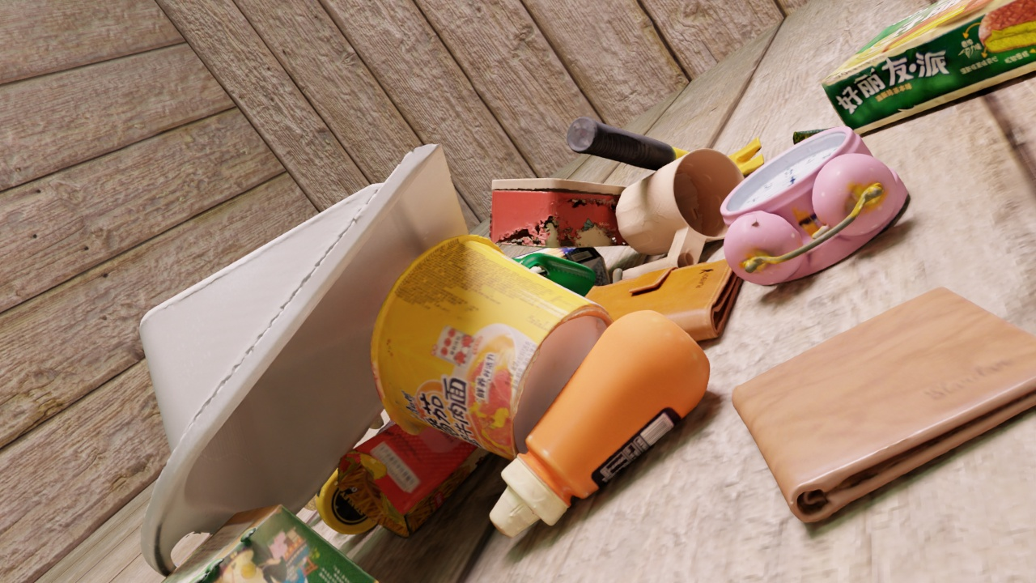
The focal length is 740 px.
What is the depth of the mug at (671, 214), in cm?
70.4
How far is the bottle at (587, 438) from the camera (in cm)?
42.0
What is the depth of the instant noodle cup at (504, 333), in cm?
48.4
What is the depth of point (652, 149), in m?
0.729
